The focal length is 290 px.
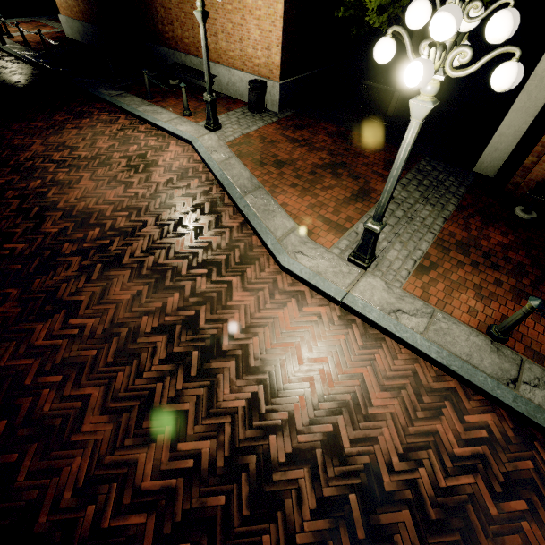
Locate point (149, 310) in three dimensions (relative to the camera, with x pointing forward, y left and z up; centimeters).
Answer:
(444, 190, -58)

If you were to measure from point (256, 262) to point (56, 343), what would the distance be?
3.20 metres

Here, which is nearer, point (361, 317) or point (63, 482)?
point (63, 482)

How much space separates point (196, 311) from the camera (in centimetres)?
446

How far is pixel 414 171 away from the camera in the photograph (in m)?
7.45

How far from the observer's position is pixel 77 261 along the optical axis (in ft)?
16.5

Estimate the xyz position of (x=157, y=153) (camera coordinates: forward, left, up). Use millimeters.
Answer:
(7684, 3072, 3194)

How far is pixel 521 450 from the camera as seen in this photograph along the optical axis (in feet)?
11.2

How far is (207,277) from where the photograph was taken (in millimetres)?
4924

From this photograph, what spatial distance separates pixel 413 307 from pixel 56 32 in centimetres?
2265

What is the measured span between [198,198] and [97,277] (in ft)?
8.88

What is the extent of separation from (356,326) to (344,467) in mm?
1892

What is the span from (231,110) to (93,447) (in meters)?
9.80

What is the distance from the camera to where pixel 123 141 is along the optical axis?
316 inches

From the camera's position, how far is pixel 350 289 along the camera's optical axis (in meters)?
4.76

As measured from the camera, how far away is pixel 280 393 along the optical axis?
3711mm

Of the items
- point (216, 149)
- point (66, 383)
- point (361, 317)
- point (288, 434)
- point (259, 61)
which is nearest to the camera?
point (288, 434)

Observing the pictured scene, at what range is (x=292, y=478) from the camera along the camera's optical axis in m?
3.12

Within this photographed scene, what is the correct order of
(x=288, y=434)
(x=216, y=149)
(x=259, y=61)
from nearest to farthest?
(x=288, y=434) < (x=216, y=149) < (x=259, y=61)

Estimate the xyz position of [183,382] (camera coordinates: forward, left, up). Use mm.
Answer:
(3741, 1167, -1436)

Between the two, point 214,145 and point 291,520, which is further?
point 214,145

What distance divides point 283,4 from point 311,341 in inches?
354
